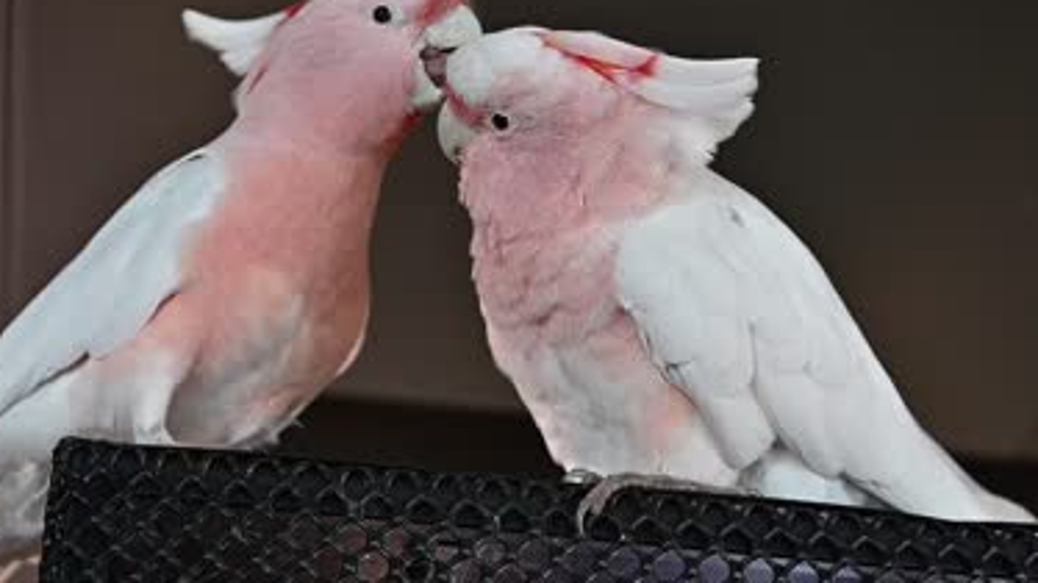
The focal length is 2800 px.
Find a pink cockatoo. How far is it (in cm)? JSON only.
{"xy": [667, 290], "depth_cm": 118.3}
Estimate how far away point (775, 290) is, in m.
1.20
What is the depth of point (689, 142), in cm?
122.1
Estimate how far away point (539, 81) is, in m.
1.18
